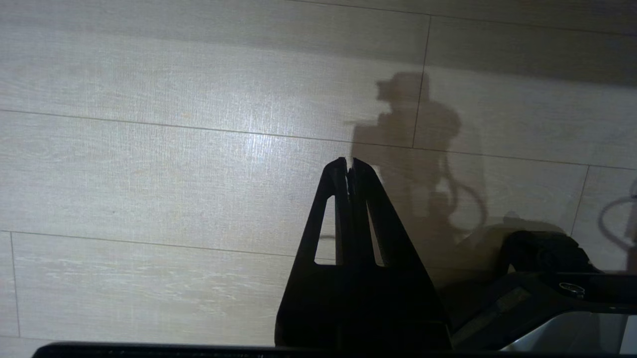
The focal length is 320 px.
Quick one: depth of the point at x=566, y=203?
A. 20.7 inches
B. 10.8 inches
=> A
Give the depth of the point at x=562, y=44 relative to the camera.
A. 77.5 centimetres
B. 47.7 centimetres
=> B
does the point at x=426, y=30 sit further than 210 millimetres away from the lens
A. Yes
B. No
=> A
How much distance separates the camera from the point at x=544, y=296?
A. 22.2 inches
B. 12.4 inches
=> B
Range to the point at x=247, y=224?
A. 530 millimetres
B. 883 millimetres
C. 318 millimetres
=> A
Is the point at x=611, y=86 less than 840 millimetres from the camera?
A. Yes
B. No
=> A
